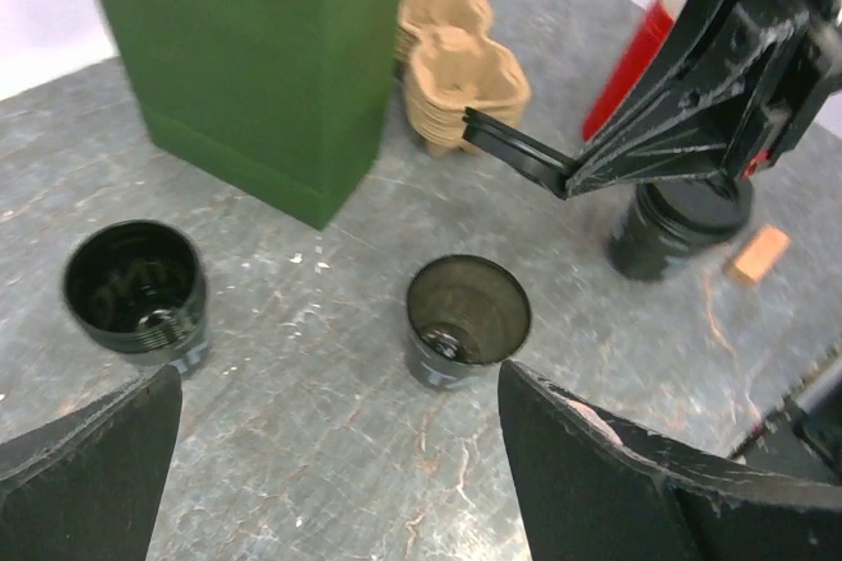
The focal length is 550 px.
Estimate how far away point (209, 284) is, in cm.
48.8
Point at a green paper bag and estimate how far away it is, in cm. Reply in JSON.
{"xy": [262, 79], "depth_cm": 39.7}
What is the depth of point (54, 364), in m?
0.446
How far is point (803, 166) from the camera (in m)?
0.596
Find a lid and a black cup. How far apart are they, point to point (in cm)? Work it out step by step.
Lid: pixel (706, 204), depth ≈ 42.5 cm
Black cup: pixel (468, 305), depth ≈ 44.4 cm
Difference across the image ≈ 19.8 cm
Depth difference = 44.4 - 42.5 = 1.9 cm
Straight-line distance = √(difference across the image² + depth difference²) = √(19.8² + 1.9²) = 19.9 cm
